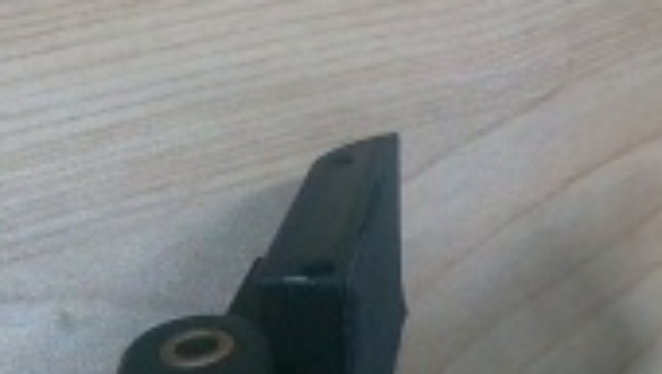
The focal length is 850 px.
how far the surface at column 251, row 1 from the surface at column 438, row 286
In centimeters, please. Tell me briefly.
Answer:
About 5.5 centimeters.
how far the surface at column 539, row 173 from the surface at column 126, row 83
In centimeters, please. Tell me briefly.
Answer:
About 6.2 centimeters.
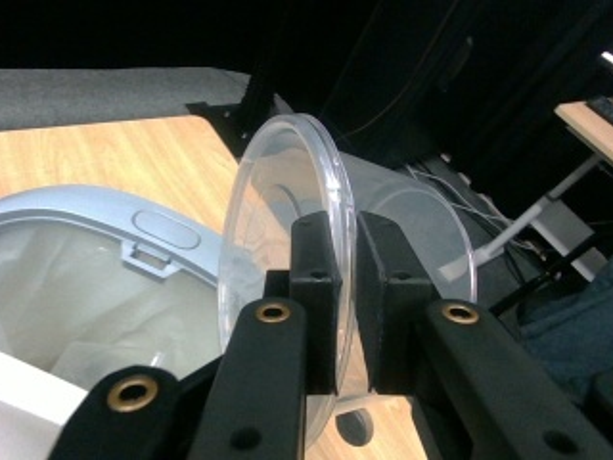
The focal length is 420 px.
how far the surface at column 483, row 102 from the surface at column 301, row 347
In centimeters, please. Tell me briefly.
Answer:
About 218.3 centimeters.
how far the surface at column 612, row 334 from the surface at column 52, row 81
In centimeters, please. Tell me briefly.
Answer:
About 179.3 centimeters.
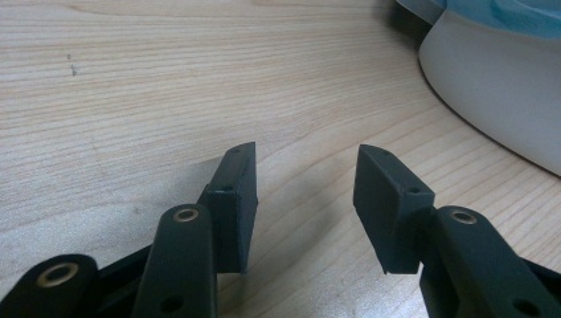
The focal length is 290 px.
how far the surface at column 397, row 225 from the surface at column 345, row 44
In centimeters, please. Tell me briefly.
Answer:
About 13.9 centimeters.
how far the surface at column 438, row 135 from the surface at column 256, row 288
In centimeters, please. Tell me briefly.
Answer:
About 13.0 centimeters.
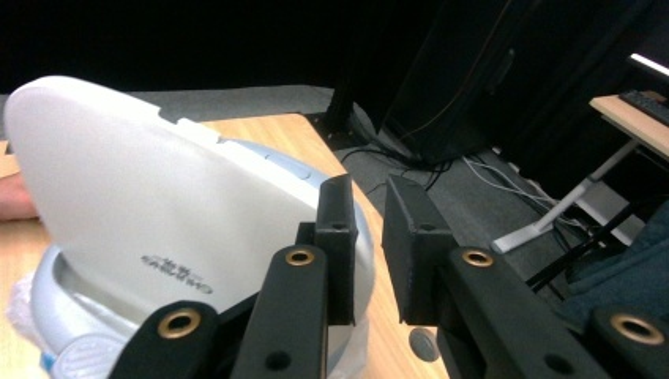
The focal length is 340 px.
how far the surface at column 106, row 207 from the surface at column 22, row 250
In centimeters, please. Tell me briefly.
Answer:
About 39.9 centimeters.
how far the surface at column 624, row 198 from the surface at column 191, row 29
In centimeters, please. Tell me briefly.
Answer:
About 193.4 centimeters.
